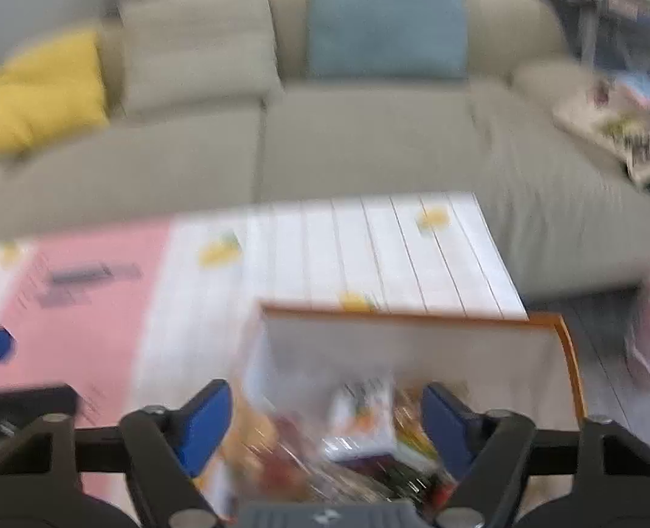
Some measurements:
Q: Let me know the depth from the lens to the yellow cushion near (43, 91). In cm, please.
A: ~105.7 cm
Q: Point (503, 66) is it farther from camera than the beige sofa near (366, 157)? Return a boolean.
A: True
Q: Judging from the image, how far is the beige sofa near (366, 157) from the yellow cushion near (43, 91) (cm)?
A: ~95.0 cm
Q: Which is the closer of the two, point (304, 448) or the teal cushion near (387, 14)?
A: Point (304, 448)
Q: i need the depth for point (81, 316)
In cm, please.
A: ~59.1 cm
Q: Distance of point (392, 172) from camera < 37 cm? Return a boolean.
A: False
